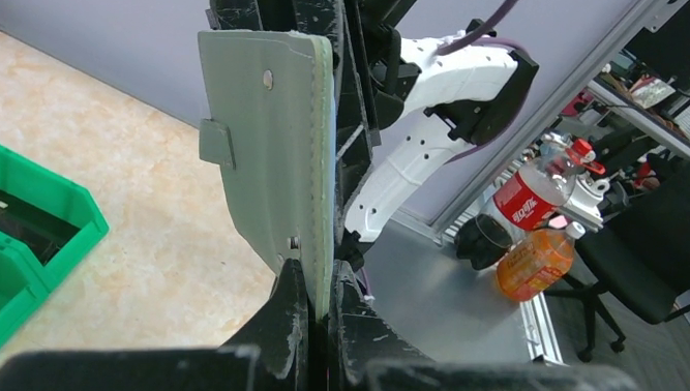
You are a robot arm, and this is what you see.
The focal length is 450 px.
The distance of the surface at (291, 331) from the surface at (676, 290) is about 300.2cm.
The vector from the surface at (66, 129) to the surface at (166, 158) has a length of 16.0cm.
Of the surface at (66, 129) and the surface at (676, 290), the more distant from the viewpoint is the surface at (676, 290).
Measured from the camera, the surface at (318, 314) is 10.3cm away.
